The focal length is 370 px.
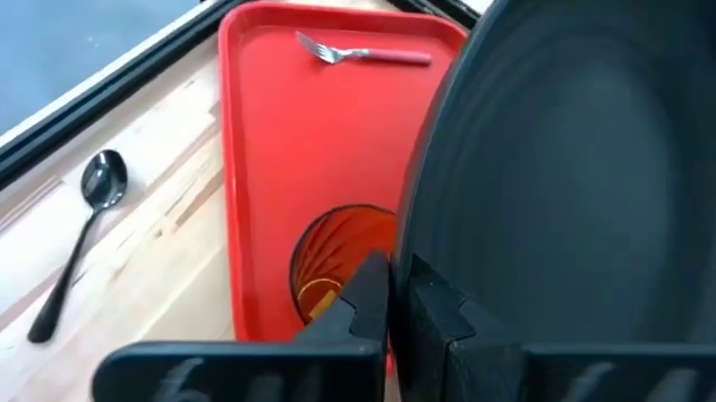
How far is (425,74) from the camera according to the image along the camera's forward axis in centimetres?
52.0

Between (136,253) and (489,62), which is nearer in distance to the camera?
(489,62)

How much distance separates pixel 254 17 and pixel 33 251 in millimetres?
348

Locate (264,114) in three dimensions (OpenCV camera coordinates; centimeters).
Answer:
(-10.9, -10.0, 42.8)

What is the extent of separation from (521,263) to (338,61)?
416 mm

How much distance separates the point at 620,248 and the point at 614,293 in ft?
0.065

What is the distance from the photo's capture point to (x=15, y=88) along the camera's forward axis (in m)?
1.285

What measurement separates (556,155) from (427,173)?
78 millimetres

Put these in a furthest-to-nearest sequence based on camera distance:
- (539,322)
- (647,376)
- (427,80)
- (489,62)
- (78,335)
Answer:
(427,80) → (78,335) → (539,322) → (489,62) → (647,376)

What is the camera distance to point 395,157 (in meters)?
0.449

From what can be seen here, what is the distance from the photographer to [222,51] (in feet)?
1.398

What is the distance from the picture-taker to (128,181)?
0.360 m

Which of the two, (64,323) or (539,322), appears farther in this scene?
(64,323)

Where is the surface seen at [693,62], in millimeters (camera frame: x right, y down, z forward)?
(145, -60, 156)

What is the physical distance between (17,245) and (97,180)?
3.19 inches

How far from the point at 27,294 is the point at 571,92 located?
0.410 meters

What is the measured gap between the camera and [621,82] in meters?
0.148

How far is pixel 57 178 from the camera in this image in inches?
13.52

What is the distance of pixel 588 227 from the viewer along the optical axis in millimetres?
149

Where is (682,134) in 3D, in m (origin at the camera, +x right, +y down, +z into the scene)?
(0.147, -0.030, 0.163)

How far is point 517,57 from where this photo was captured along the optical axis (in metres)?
0.123

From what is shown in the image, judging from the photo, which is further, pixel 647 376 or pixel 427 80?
pixel 427 80

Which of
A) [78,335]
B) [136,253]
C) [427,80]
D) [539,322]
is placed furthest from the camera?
[427,80]
